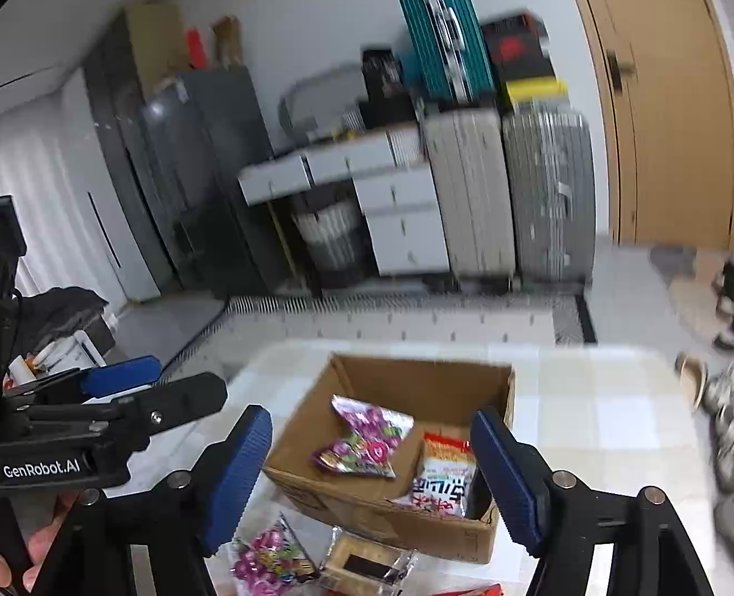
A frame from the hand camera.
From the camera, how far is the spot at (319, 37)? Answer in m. 1.518 m
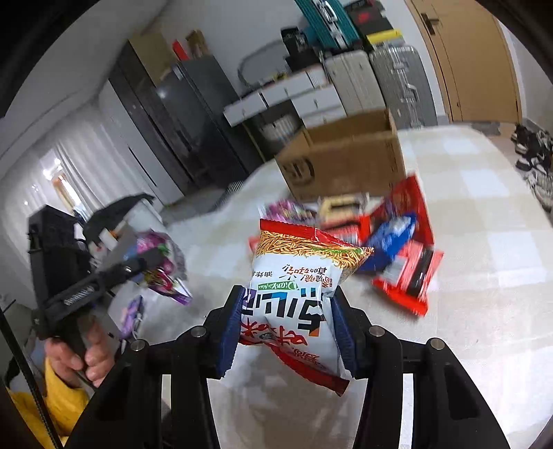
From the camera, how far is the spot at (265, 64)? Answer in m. 1.483 m
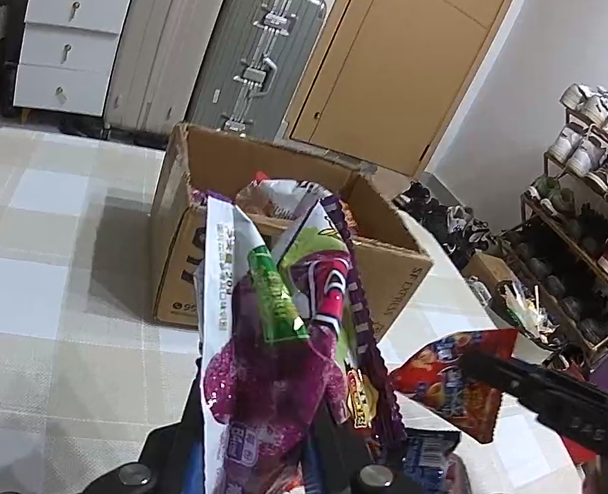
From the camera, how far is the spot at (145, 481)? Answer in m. 0.067 m
